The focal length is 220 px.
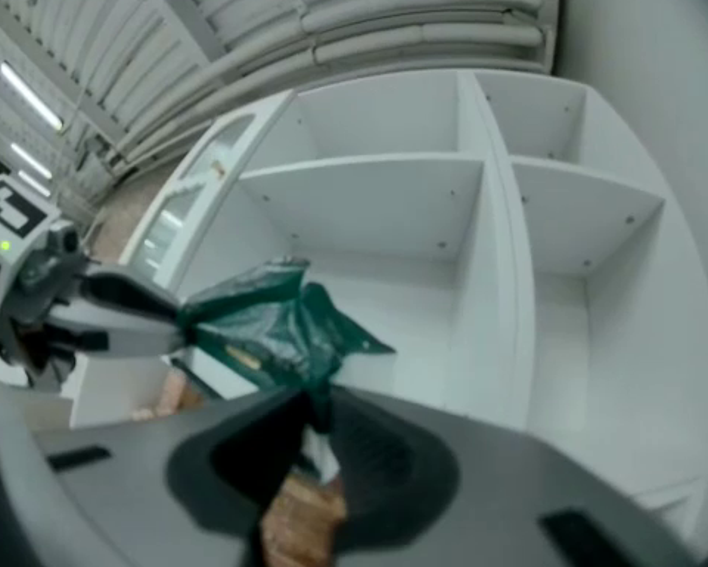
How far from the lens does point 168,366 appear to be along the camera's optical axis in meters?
0.488

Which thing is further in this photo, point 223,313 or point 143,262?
point 143,262

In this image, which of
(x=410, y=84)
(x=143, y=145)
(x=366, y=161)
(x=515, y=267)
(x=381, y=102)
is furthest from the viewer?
(x=143, y=145)

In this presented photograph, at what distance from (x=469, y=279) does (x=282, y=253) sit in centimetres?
39.4

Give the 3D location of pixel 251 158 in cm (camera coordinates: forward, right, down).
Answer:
(36.4, -19.0, -24.3)

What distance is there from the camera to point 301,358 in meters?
0.117

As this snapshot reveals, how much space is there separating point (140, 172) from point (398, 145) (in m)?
2.996

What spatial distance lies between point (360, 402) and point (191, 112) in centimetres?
186.5

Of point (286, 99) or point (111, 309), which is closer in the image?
point (111, 309)

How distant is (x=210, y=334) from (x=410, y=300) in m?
0.366

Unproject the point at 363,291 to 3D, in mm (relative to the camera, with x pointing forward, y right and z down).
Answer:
(465, 20, 17)

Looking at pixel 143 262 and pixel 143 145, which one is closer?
pixel 143 262

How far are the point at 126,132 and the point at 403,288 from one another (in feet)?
11.285

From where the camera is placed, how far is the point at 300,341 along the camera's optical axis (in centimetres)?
12.1

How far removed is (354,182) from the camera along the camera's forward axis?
12.21 inches

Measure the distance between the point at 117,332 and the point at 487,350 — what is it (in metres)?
0.292

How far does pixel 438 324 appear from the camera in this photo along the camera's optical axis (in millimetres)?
407

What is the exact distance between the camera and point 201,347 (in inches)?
5.50

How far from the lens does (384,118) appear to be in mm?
475

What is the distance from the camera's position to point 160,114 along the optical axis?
99.9 cm

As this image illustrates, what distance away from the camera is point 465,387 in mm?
236

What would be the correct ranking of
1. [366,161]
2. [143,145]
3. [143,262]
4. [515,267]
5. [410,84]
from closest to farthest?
[515,267], [366,161], [143,262], [410,84], [143,145]

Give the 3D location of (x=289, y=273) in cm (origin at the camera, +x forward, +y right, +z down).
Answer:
(15.2, -4.5, -0.7)
